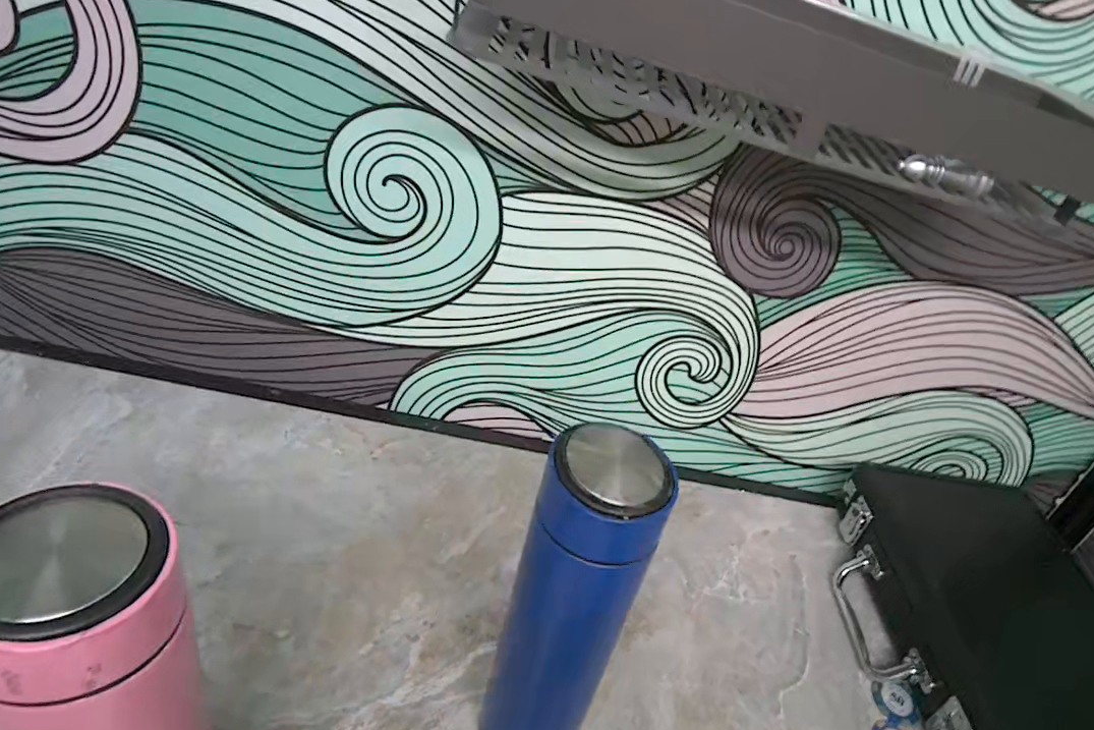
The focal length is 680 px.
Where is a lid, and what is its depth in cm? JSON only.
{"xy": [614, 467], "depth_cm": 32.0}
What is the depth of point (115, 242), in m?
0.56
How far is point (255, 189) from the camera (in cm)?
54.9
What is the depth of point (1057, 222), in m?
0.46
